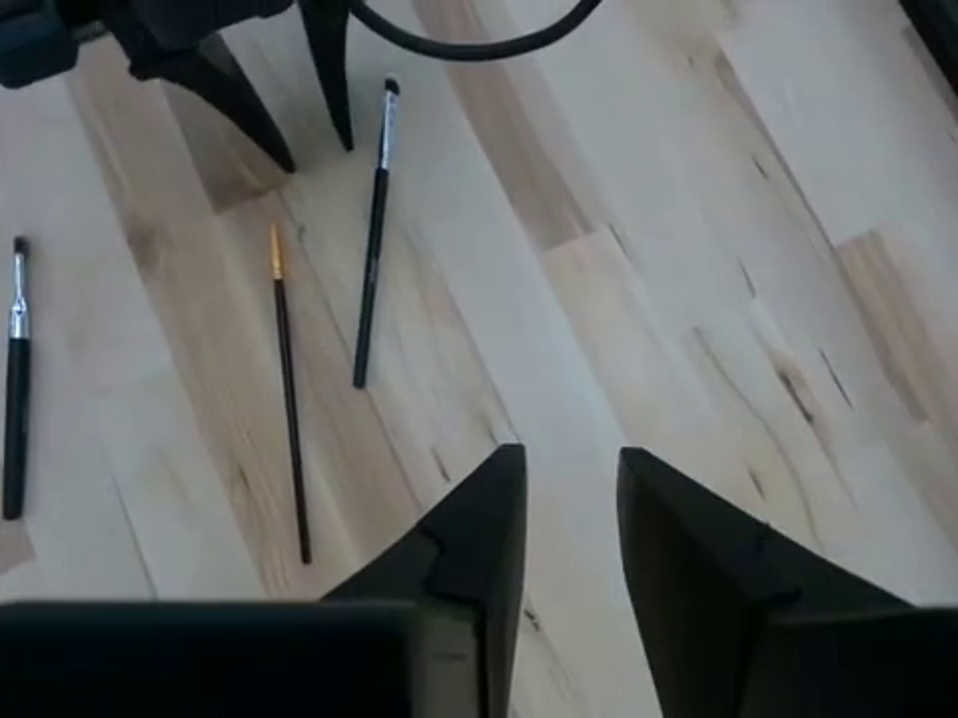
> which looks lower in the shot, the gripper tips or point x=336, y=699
Point x=336, y=699
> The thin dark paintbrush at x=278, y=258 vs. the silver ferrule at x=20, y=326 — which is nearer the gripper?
The thin dark paintbrush
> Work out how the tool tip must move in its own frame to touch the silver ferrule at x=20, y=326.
Left 24.0 cm / down 3.4 cm / forward 19.0 cm
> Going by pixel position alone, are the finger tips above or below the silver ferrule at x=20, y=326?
Below
